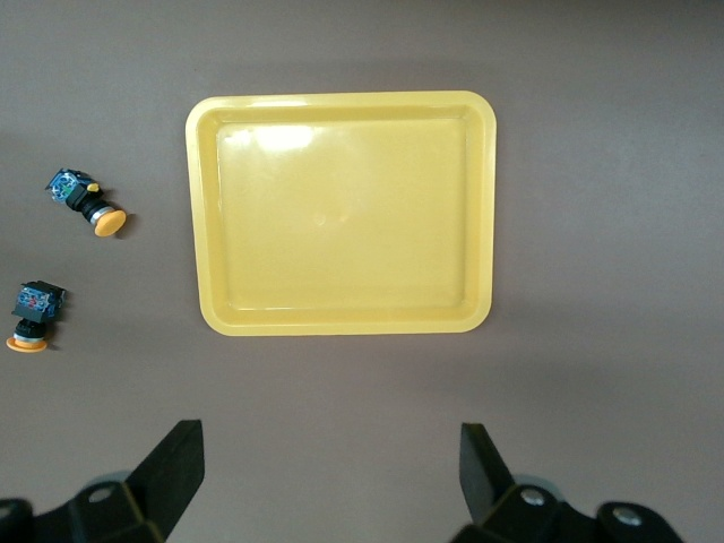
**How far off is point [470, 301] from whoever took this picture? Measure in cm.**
51.4 centimeters

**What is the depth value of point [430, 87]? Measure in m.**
0.483 meters

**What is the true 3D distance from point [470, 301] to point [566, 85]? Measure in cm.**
26.3 centimeters

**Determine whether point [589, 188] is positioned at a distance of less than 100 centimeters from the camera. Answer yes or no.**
yes

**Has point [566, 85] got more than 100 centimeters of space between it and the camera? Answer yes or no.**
no

